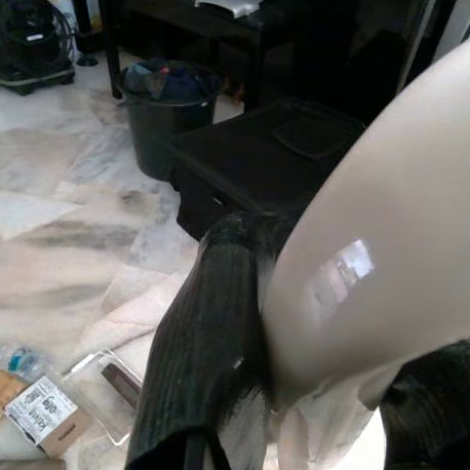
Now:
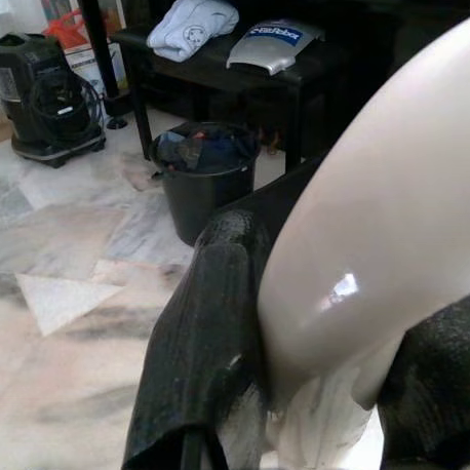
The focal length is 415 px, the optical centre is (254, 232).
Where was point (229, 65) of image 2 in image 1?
[197, 4]
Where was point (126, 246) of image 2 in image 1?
[88, 172]
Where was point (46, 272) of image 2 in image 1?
[8, 187]
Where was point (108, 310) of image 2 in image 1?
[67, 223]
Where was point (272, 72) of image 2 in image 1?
[236, 15]
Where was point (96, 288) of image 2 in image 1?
[57, 205]
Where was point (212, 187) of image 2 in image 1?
[173, 116]
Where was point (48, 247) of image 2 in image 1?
[11, 165]
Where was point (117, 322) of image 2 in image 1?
[75, 234]
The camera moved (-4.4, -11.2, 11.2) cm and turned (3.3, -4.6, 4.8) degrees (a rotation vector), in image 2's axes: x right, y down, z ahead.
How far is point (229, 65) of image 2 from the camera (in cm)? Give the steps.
In image 1: (197, 4)
Lens distortion: small
Corrected for the turn = (197, 4) rotated by (-3.3, 4.6, -4.8) degrees = (215, 40)
Disparity in y = 40 - 65 = -25 px
Pixels from centre = 40 - 232 = -192 px
Depth = (focal length · move down - pixels from centre · move ahead) / disparity = (415 · (-11.2) - (-192) · 11.2) / (-25) = (-4648 - (-2150.4)) / (-25) = -2497.6 / (-25) = 99.9 cm
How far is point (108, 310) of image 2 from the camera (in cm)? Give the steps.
In image 1: (67, 223)
Lens distortion: small
Corrected for the turn = (67, 223) rotated by (-3.3, 4.6, -4.8) degrees = (106, 261)
Disparity in y = 261 - 310 = -49 px
Pixels from centre = 261 - 232 = 29 px
Depth = (focal length · move down - pixels from centre · move ahead) / disparity = (415 · (-11.2) - 29 · 11.2) / (-49) = (-4648 - 324.8) / (-49) = -4972.8 / (-49) = 101.5 cm
